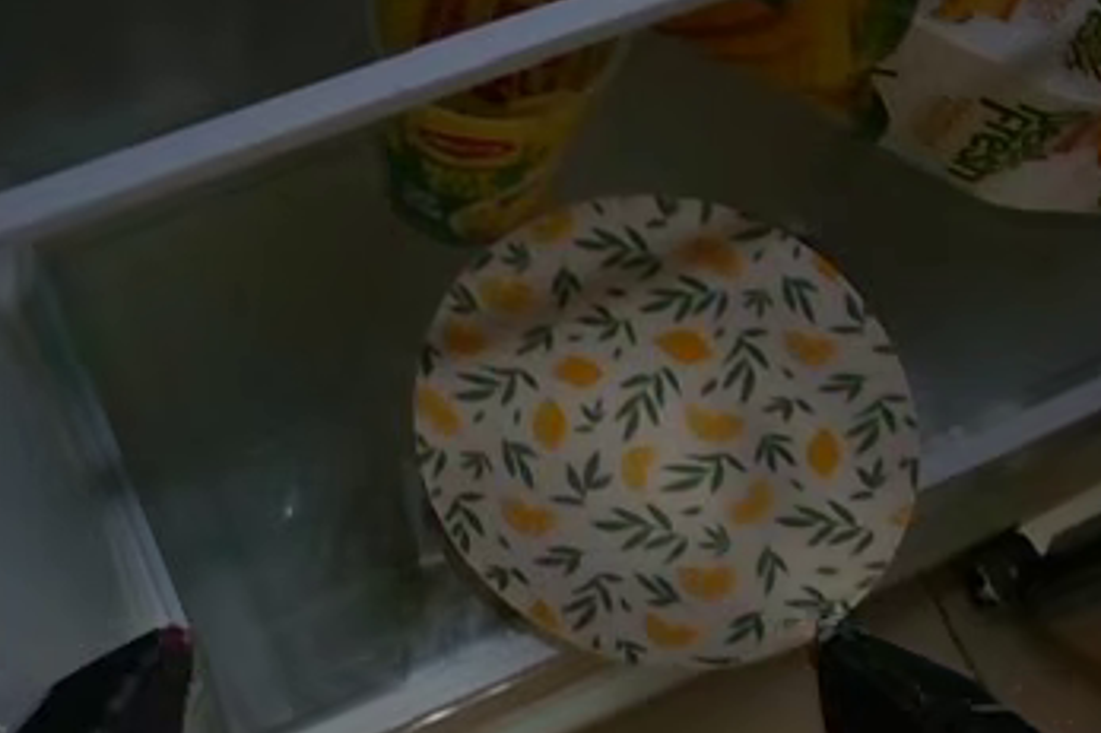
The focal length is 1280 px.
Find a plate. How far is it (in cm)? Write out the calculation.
Pixel: (667, 429)
Endpoints: (414, 431), (918, 431)
Size in the image = 918 - 414 = 504 px
Real size: about 13.4 cm
Distance = focal length * real size / size in the image = 1280 * 13.4 / 504 = 34.0 cm
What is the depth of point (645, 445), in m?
0.33
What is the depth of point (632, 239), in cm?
34.6
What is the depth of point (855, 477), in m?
0.34
